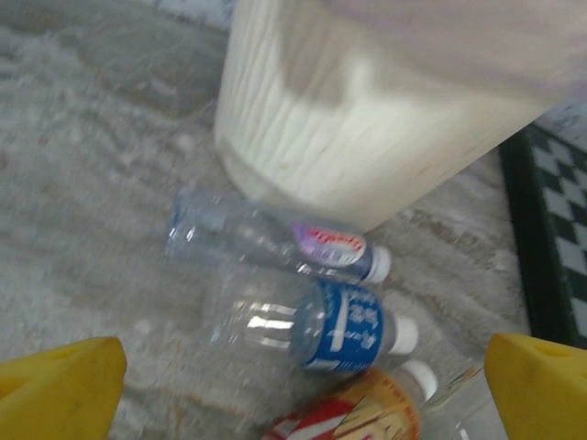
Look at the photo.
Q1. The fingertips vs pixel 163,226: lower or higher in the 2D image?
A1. Lower

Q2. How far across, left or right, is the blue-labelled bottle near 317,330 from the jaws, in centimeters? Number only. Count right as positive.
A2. 1.0

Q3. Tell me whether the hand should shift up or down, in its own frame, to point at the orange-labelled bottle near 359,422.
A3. down

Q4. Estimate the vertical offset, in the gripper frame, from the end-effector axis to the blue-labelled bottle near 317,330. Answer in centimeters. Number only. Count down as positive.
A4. 9.5

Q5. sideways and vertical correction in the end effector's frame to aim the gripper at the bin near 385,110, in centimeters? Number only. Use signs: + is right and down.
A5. 4.5, -4.1

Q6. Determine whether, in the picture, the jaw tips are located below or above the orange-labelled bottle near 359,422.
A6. Above

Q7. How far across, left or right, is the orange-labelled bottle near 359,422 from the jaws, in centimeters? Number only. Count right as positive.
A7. 3.5

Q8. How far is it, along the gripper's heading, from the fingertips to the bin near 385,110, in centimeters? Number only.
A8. 13.5

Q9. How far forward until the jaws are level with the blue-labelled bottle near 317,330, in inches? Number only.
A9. 4.4

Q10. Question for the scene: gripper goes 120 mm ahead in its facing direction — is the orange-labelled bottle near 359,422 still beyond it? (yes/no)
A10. No

